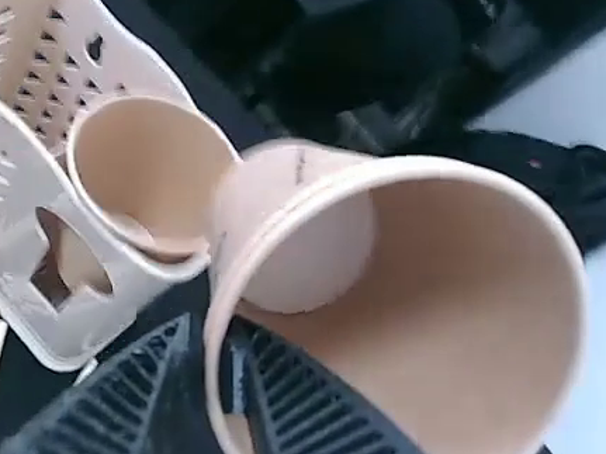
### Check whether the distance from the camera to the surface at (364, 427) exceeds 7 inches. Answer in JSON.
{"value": false}

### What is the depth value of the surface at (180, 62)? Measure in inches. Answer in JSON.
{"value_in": 18.7}

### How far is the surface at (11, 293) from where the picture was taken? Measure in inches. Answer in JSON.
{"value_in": 12.6}

